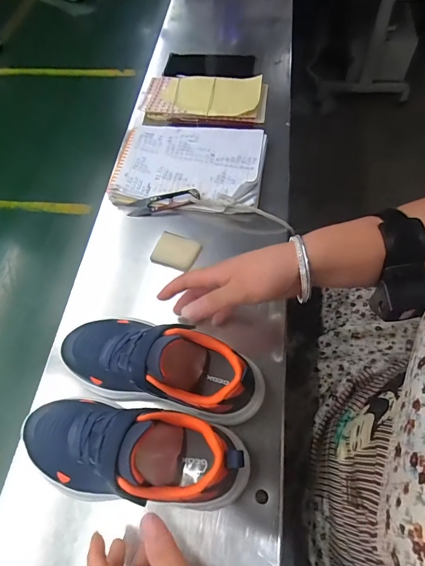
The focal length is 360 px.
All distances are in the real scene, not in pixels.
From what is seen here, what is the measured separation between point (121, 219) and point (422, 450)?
436 millimetres

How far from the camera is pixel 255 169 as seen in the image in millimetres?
508

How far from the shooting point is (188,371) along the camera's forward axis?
34.8cm

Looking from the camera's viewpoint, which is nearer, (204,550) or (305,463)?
(204,550)

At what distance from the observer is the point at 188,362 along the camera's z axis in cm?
35.0

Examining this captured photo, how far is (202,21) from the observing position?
79.8cm

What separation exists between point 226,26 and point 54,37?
1.662 feet

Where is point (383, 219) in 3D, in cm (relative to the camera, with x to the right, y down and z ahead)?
(15.6, -5.8, 32.9)

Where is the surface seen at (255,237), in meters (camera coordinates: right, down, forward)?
(0.059, -0.063, 0.497)

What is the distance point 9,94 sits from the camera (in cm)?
76.1

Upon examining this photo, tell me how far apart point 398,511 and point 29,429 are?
0.308 metres

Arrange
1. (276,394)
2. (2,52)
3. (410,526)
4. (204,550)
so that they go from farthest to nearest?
(2,52) → (276,394) → (204,550) → (410,526)

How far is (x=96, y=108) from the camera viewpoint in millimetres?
780

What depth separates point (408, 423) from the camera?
0.620ft

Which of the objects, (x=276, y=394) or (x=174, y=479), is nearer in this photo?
(x=174, y=479)

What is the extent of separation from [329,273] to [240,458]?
17.5 cm

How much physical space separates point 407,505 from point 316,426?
281mm

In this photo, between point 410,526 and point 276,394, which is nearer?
point 410,526

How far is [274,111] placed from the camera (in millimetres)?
587

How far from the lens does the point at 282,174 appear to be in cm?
51.7

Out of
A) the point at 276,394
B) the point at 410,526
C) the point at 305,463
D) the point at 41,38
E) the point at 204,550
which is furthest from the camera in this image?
the point at 41,38

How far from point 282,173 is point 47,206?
356 mm

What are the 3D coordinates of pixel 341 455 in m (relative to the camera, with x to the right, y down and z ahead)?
(0.121, 0.161, 0.337)
